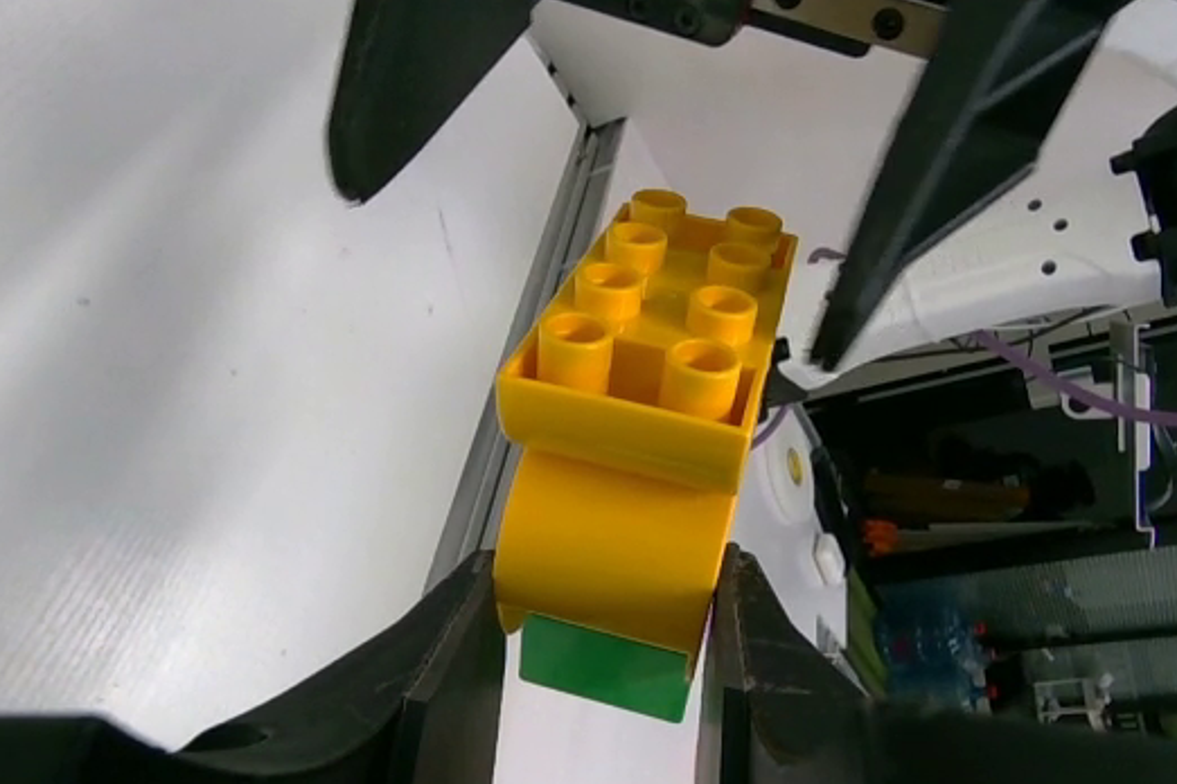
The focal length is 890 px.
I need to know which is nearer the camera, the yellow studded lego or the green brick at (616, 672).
the yellow studded lego
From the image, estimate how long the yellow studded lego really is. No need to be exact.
3 inches
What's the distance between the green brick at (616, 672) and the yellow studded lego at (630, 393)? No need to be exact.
2 inches
